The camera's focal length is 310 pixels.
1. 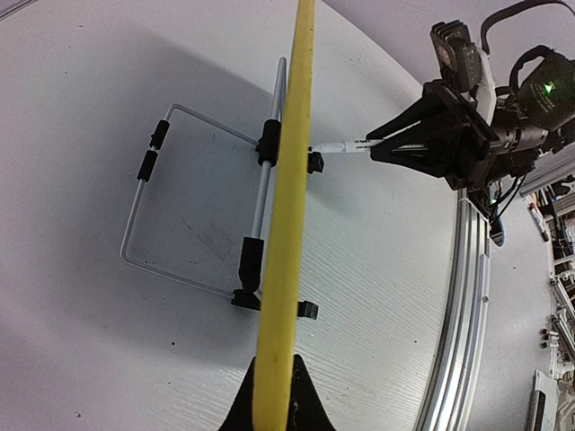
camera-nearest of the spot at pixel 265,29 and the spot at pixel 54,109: The spot at pixel 54,109.
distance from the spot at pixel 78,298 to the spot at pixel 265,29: 42.2 centimeters.
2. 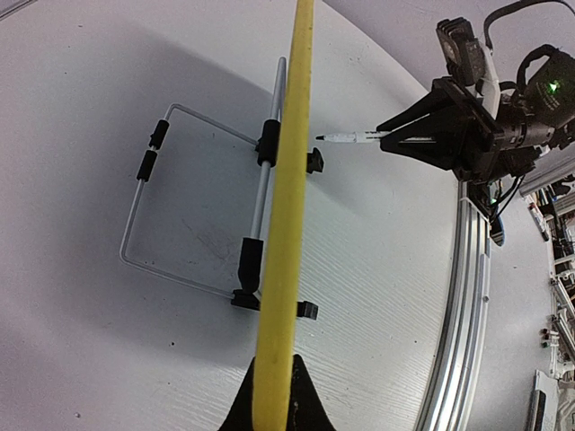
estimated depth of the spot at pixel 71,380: 16.2 centimeters.
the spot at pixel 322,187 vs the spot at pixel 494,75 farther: The spot at pixel 322,187.
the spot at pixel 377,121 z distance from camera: 44.6 centimeters.
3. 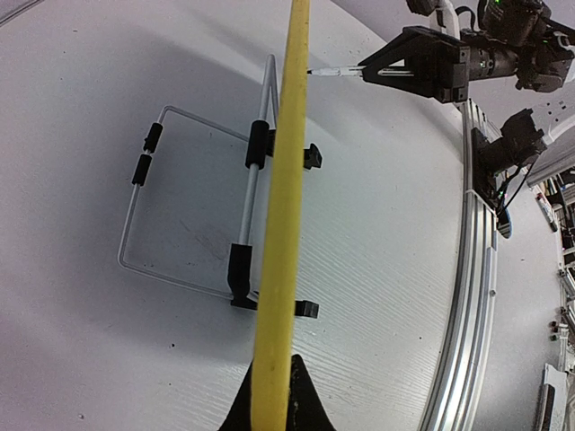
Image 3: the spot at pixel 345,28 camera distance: 50.9 centimeters.
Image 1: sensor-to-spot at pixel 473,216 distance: 47.7 centimeters.
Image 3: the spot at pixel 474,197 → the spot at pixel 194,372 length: 50.4 centimeters.
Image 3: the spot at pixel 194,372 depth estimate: 21.1 centimeters.
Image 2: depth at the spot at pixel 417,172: 44.6 centimeters.
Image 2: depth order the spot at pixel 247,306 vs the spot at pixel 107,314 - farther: The spot at pixel 247,306.
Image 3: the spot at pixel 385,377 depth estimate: 27.9 centimeters.
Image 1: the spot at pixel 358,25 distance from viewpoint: 59.4 centimeters.
